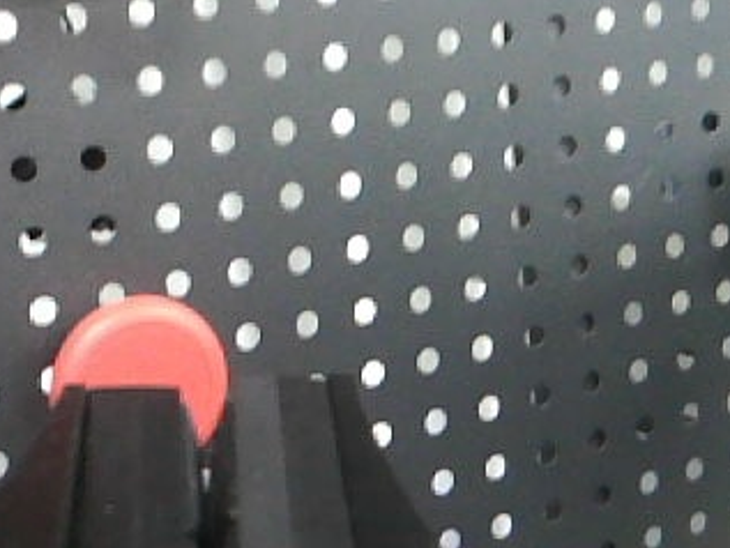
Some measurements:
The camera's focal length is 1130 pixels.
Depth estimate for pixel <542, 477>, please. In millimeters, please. Estimated at 324 mm.
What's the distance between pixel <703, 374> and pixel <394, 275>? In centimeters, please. Estimated: 10.7 cm.
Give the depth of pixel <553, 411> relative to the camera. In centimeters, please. I'd say 32.3 cm.
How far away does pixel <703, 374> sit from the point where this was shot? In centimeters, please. Its depth is about 34.5 cm.
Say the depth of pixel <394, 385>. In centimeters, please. Roughly 29.6 cm from the viewpoint.
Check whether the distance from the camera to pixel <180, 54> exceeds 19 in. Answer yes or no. no
